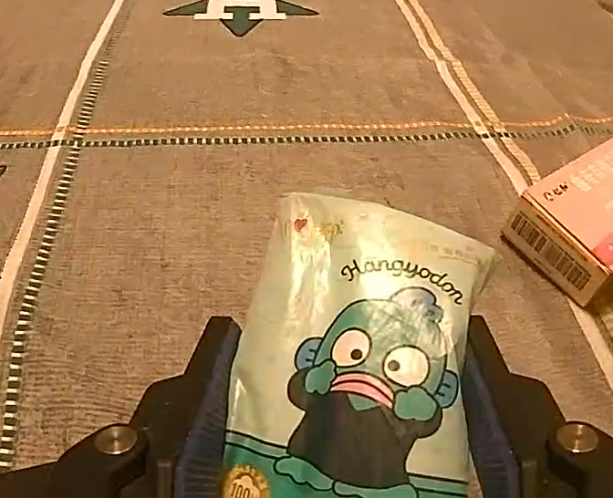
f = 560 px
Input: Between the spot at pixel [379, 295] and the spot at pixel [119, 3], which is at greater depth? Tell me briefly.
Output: My answer is the spot at pixel [119, 3].
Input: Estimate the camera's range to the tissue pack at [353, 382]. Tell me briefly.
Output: Around 10.0 centimeters.
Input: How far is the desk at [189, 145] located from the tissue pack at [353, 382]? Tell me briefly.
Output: Looks like 17.0 centimeters.
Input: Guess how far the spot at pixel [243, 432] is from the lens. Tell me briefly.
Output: About 10.2 centimeters from the camera.
